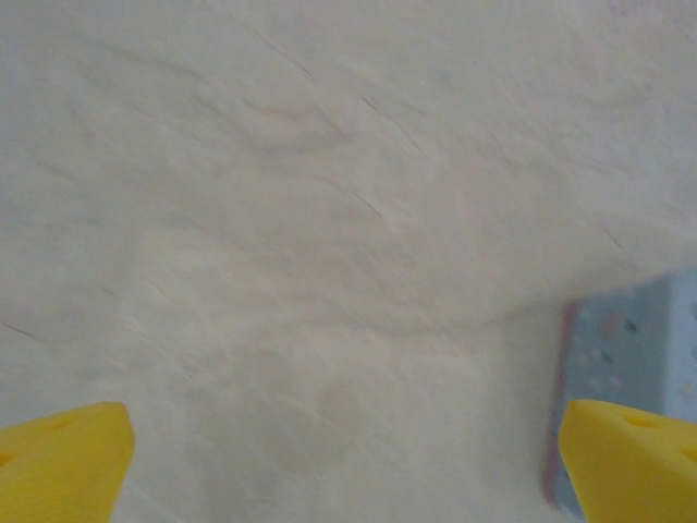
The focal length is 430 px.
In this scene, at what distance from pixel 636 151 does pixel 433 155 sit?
15.8 centimetres

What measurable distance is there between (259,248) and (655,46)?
0.350 meters

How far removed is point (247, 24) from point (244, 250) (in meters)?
0.152

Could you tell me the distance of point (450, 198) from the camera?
27.1 cm

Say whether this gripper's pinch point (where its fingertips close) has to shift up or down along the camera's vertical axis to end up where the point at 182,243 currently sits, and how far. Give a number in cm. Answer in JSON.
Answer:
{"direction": "up", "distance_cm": 4.6}

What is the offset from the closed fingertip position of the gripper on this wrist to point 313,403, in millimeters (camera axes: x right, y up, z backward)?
(-16, -39, -134)

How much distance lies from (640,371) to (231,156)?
0.239 meters

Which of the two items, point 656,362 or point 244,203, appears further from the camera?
point 244,203

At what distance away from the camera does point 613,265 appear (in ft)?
0.919

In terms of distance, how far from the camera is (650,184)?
30.2cm

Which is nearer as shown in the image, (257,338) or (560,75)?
(257,338)

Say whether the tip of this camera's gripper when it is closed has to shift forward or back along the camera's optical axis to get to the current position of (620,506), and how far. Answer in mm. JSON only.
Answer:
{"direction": "back", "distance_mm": 18}

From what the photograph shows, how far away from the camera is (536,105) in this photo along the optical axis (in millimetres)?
301

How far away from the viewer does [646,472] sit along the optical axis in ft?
0.225

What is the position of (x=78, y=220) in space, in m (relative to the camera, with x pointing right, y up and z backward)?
(-0.142, 0.023, -0.228)

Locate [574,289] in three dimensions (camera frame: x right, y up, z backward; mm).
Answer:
(148, -17, -270)

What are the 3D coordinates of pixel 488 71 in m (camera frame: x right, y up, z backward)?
(0.104, 0.136, -0.301)

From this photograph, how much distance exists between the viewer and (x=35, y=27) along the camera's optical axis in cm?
25.0

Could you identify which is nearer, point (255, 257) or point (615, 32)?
point (255, 257)

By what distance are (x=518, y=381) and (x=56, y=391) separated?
0.247m

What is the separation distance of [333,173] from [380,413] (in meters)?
0.141

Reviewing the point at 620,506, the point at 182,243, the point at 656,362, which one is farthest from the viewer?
the point at 182,243

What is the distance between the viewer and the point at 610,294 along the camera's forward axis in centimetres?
22.9

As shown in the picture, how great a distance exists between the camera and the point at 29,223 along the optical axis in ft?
0.733

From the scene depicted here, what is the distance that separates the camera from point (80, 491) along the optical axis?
3.01 inches

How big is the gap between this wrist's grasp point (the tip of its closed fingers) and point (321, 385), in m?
0.141

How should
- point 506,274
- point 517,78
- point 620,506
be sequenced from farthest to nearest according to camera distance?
point 517,78 → point 506,274 → point 620,506
